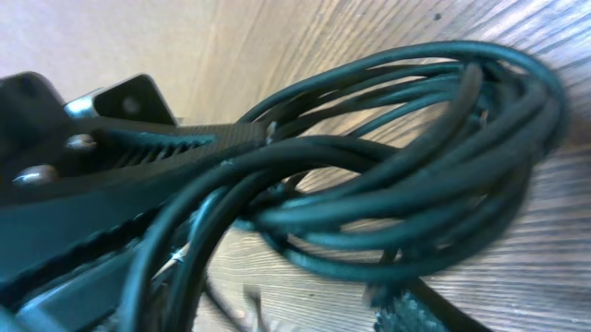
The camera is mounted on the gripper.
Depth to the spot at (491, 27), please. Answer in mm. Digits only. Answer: 139
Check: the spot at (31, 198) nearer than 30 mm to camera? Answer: no
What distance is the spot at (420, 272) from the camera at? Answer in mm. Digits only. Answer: 76
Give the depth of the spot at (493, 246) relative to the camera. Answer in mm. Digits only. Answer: 141
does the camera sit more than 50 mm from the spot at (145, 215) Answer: yes
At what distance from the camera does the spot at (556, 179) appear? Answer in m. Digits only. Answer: 0.120
